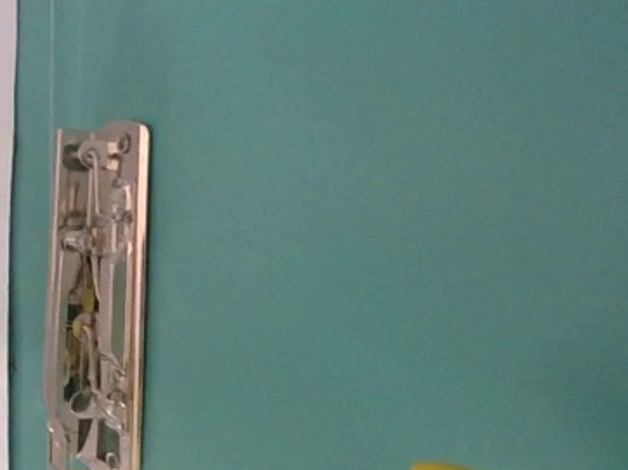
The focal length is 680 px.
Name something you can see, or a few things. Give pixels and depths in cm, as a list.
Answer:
- clip [101, 304]: 18.2 cm

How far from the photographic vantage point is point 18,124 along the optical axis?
8.77 inches

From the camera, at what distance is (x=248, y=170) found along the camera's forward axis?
0.155 m

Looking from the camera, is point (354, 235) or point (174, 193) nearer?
point (354, 235)

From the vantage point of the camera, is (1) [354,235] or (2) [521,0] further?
(1) [354,235]

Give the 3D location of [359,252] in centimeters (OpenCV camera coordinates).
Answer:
(0.9, 0.3, 13.6)

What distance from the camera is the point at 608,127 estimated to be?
0.353 feet

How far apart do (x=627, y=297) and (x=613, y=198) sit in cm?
1.5

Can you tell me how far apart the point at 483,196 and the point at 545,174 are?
0.011m

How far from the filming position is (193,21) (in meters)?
0.167

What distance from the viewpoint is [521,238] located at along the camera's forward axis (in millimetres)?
116

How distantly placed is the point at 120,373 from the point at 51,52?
0.105 m

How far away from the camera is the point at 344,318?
13.8 centimetres

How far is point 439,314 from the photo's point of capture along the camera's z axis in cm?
12.5

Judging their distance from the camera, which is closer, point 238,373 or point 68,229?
point 238,373

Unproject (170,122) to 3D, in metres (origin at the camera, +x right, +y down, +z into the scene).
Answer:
(-0.037, -0.029, 0.172)

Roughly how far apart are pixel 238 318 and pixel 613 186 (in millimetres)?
85

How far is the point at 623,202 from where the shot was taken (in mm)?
106
